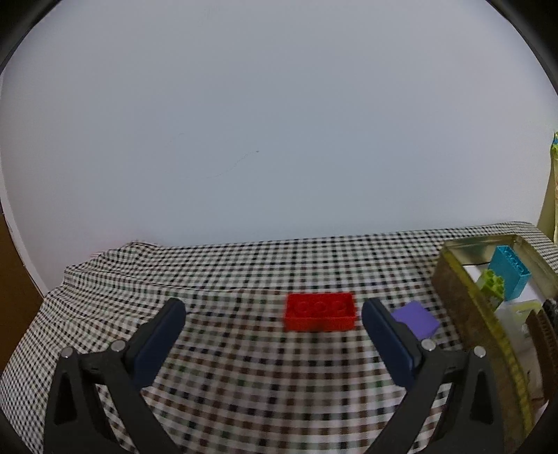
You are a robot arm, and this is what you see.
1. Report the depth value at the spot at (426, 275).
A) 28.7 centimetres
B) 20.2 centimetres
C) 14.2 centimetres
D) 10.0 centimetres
B
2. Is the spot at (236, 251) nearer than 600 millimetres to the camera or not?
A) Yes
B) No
A
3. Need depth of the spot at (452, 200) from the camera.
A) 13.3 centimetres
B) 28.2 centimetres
B
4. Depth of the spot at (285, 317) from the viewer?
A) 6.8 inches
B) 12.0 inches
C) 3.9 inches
A
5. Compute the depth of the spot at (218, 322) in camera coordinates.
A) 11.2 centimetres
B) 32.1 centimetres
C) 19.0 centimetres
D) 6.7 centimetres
C
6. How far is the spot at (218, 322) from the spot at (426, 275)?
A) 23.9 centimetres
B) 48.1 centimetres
A
